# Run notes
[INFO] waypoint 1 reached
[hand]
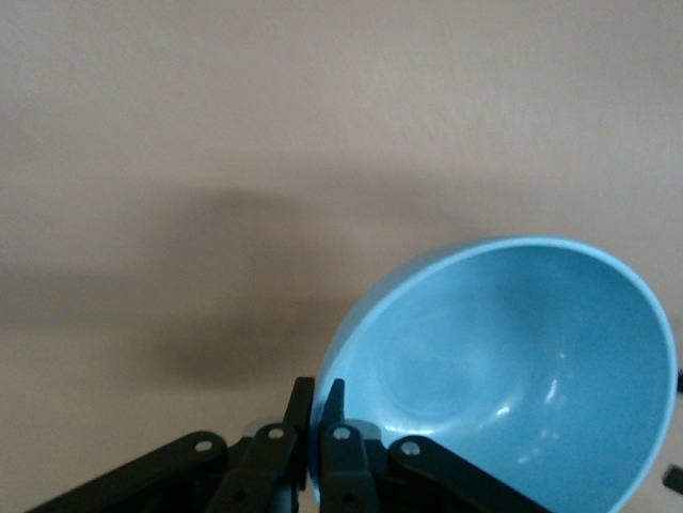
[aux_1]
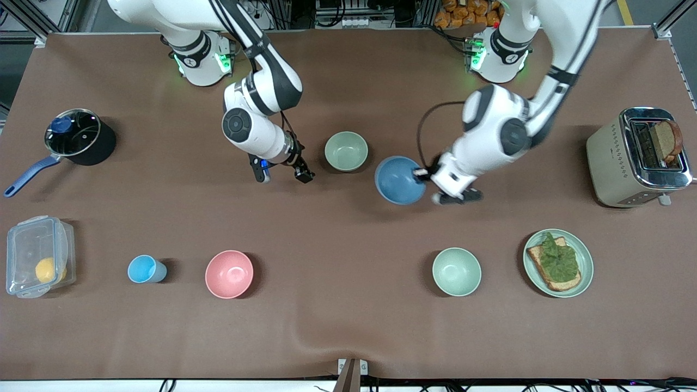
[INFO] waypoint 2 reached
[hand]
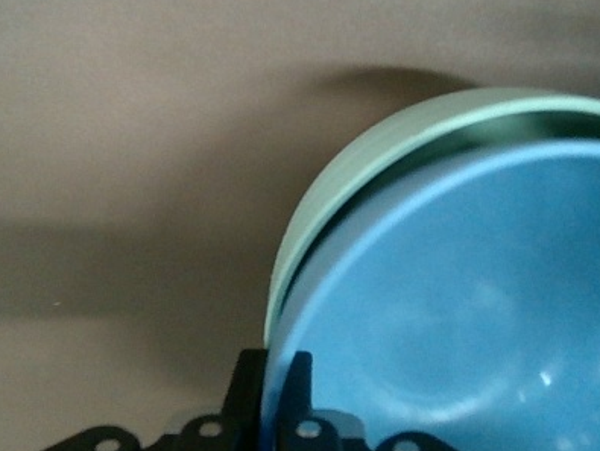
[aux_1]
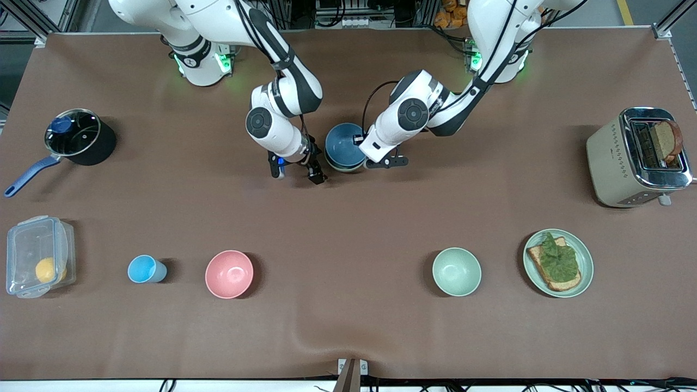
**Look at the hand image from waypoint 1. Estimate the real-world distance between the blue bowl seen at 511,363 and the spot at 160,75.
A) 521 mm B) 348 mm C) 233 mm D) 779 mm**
C

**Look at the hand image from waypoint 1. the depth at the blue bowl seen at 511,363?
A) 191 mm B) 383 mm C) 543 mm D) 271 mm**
A

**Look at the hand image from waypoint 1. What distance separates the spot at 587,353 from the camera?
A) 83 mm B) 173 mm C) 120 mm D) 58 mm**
B

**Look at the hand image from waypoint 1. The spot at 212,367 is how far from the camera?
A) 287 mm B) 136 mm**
A

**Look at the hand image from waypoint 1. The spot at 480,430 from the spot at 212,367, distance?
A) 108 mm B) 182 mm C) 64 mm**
B

